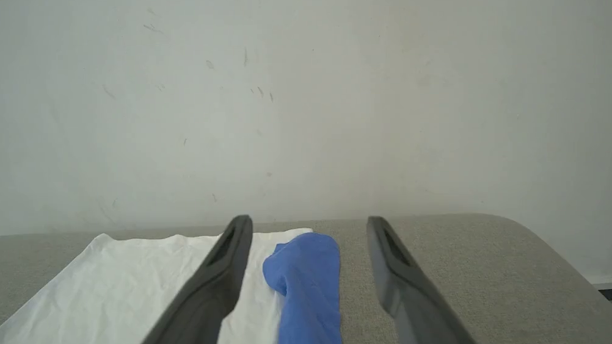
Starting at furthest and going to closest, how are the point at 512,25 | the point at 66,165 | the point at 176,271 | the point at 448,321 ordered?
the point at 66,165, the point at 512,25, the point at 176,271, the point at 448,321

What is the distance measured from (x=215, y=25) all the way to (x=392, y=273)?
50.9cm

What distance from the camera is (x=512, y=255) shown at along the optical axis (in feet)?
1.31

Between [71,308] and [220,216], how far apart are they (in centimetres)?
32.9

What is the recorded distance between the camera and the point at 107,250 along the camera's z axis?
454 mm

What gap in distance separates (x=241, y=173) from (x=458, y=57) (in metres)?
0.43

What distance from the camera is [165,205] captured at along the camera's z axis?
25.47 inches

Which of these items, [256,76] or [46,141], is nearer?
[256,76]

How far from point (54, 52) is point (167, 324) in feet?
2.14

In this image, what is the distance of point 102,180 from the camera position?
0.63 meters

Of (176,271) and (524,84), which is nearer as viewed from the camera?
(176,271)

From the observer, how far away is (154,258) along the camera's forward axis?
426 millimetres

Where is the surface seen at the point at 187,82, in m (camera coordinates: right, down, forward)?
(-0.206, -0.154, 0.529)

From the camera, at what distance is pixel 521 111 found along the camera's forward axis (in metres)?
0.52

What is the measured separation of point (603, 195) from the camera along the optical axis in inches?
23.01

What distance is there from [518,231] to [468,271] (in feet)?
0.54

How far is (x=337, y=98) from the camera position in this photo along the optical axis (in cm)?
52.8

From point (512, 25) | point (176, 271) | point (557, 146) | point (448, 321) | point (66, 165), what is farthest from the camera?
point (66, 165)

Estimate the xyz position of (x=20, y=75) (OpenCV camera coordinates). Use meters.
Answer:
(-0.516, -0.174, 0.537)

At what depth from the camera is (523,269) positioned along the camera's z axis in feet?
1.22

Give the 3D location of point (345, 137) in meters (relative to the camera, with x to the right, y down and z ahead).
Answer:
(0.071, -0.063, 0.559)

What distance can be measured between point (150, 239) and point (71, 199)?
0.32 metres

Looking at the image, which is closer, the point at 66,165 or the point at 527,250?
the point at 527,250
